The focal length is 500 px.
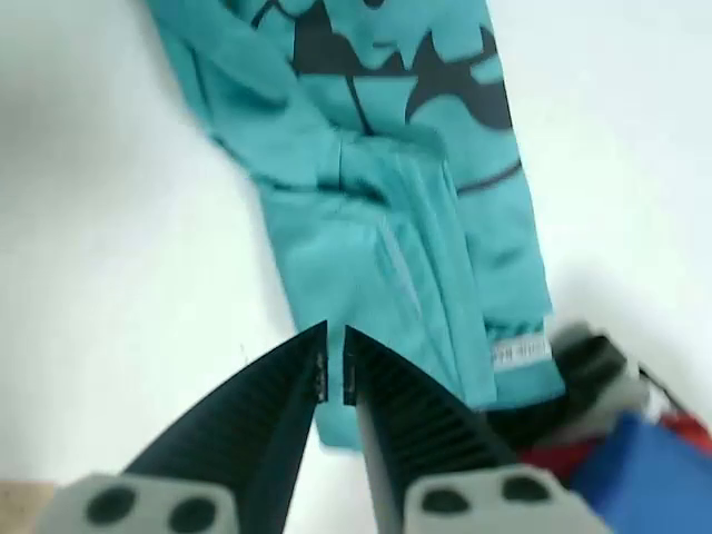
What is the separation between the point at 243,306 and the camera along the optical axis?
0.722ft

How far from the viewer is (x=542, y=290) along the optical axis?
0.730 feet

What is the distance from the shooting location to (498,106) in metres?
0.196

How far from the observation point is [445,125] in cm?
19.7

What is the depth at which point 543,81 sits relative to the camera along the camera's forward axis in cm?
21.5

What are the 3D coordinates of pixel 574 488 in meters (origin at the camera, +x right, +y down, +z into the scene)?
(0.083, 0.089, 0.202)

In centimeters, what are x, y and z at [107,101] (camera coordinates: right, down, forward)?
(-9.8, -6.2, 18.9)

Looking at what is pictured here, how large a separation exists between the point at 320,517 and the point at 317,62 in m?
0.216

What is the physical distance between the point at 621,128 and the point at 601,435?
139 mm

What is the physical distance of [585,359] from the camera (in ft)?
0.791

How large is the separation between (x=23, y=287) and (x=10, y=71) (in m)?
0.083

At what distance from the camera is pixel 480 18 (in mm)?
191

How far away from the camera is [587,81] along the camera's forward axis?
0.218 meters

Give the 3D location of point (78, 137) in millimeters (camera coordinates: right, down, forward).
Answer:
(-109, -49, 191)

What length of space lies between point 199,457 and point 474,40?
0.173 meters

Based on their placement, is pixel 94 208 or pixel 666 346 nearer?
pixel 94 208

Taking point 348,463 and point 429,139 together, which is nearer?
point 429,139

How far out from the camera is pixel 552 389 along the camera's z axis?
0.734ft

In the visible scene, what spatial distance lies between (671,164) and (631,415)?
0.119 metres

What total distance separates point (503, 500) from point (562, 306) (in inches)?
7.47

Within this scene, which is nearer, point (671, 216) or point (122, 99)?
point (122, 99)
